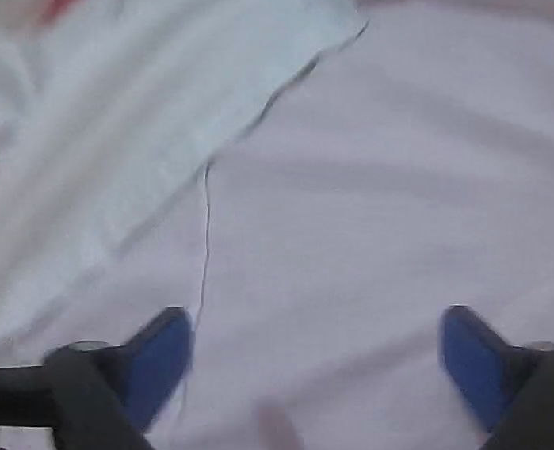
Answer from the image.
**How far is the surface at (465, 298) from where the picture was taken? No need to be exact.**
Close to 19 cm.

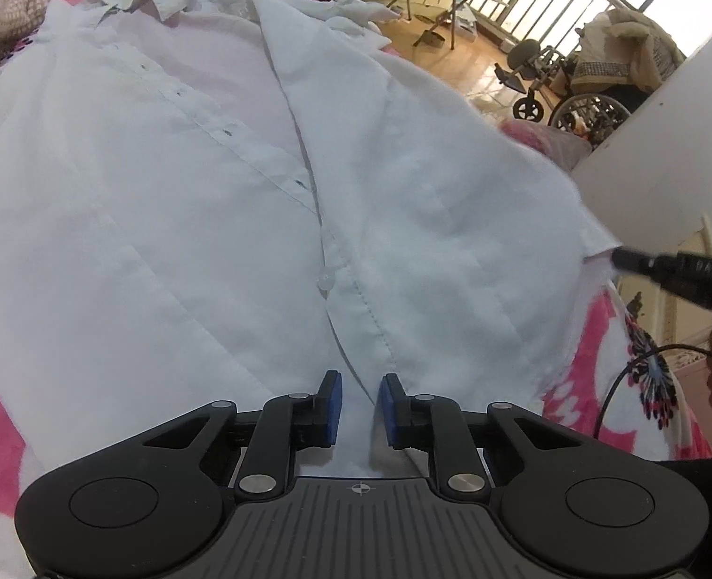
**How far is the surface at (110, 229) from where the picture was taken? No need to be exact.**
Close to 14 cm.

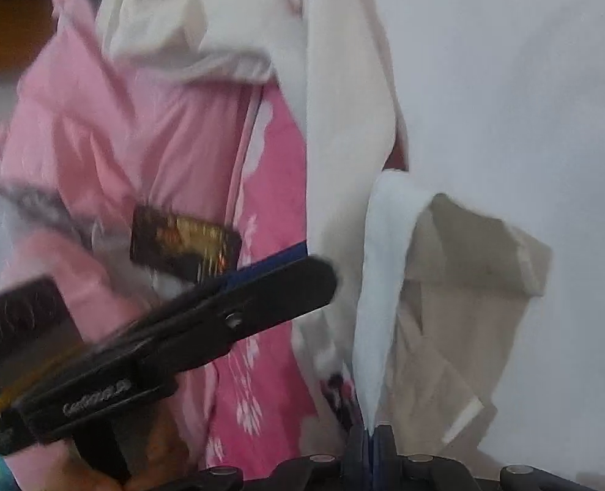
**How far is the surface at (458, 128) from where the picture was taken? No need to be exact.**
Close to 16 cm.

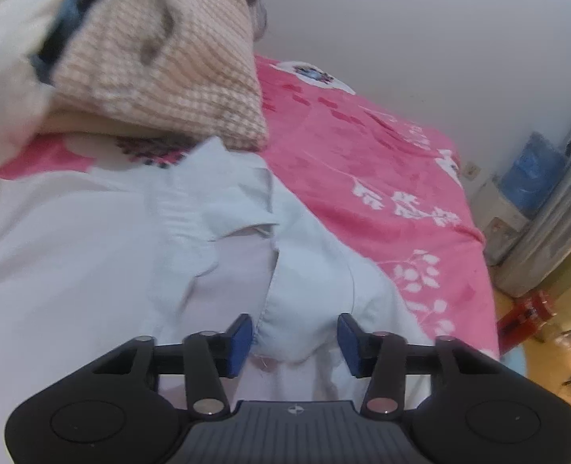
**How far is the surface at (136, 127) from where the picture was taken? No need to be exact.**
Close to 26 cm.

